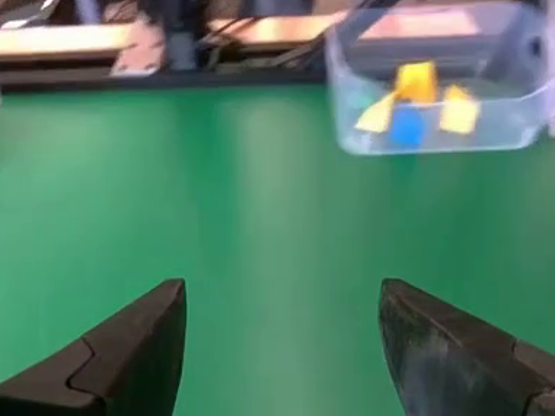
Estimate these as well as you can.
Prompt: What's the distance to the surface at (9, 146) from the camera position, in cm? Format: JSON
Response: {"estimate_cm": 46.5}

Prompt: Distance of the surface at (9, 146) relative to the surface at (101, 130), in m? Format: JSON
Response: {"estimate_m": 0.094}

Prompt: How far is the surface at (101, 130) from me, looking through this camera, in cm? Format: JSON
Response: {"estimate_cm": 48.1}

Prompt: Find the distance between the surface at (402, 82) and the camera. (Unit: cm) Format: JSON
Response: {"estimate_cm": 48.2}

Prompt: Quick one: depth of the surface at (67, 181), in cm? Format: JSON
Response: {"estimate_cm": 42.5}

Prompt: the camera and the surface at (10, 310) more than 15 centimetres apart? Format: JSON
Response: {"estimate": true}

